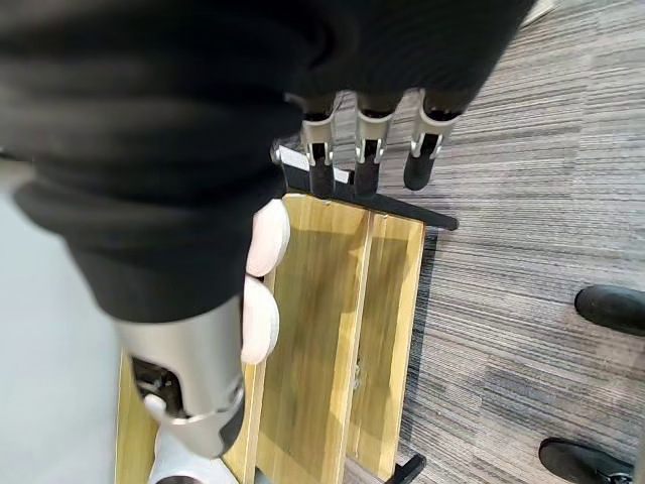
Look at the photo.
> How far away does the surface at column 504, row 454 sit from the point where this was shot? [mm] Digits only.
582
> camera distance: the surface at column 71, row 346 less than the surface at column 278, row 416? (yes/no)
yes
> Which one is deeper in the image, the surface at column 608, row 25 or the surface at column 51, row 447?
surface at column 608, row 25
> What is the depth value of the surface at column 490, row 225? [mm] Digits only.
613
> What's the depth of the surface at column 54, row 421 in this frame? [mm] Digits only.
409
